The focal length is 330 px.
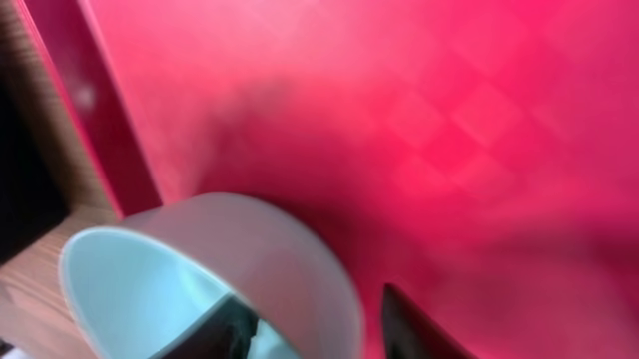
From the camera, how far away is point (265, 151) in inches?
4.53

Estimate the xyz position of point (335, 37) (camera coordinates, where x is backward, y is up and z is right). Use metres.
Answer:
(-0.088, 0.038, 0.005)

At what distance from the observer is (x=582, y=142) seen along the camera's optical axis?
7.4 centimetres

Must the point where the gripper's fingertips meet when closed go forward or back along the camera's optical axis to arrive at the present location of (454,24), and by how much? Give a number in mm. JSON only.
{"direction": "back", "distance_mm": 20}

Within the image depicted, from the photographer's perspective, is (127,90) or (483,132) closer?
(483,132)

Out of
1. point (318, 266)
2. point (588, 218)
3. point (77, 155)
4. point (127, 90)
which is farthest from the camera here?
point (77, 155)

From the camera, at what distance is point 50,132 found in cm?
17.4

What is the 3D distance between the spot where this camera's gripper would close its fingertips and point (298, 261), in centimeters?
1.1

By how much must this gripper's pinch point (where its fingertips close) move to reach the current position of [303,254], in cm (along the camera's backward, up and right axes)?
(-0.7, 1.1, -0.4)

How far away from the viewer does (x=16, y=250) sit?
17.9cm

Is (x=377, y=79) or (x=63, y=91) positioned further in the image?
(x=63, y=91)

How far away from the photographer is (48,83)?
0.16 metres

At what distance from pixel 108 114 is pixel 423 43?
125 mm

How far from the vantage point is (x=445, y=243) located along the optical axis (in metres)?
0.10

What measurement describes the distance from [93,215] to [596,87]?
23.7 centimetres

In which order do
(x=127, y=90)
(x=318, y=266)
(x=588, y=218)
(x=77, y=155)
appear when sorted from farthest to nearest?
1. (x=77, y=155)
2. (x=127, y=90)
3. (x=318, y=266)
4. (x=588, y=218)

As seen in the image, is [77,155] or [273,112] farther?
[77,155]

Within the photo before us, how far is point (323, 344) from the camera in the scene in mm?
88

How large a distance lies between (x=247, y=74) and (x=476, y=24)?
6.7 centimetres

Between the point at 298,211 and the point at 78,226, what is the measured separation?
0.574ft

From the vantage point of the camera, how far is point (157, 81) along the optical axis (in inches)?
4.82

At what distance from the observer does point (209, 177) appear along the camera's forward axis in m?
0.13

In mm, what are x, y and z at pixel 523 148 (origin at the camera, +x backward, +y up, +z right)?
(-80, 8, 51)

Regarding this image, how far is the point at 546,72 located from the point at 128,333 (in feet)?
0.57

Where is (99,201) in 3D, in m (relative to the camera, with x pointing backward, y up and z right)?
(-0.185, -0.013, -0.125)

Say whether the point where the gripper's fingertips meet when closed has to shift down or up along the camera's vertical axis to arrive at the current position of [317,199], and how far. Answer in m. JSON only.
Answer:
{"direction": "up", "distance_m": 0.027}
